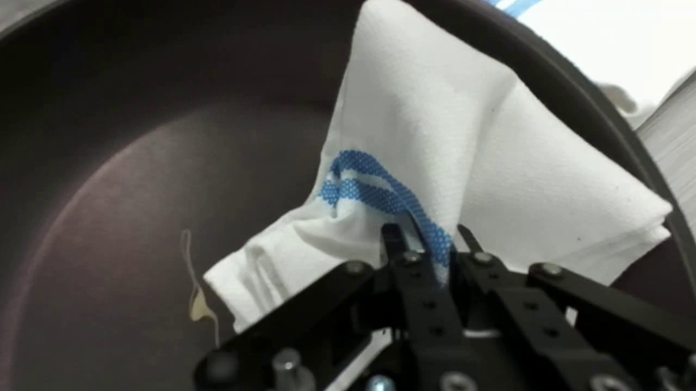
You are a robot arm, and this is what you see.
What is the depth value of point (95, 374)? 17.1 centimeters
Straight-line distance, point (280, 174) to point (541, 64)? 12.5 centimeters
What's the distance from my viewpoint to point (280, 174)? 19.9 centimeters
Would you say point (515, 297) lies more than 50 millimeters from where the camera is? yes
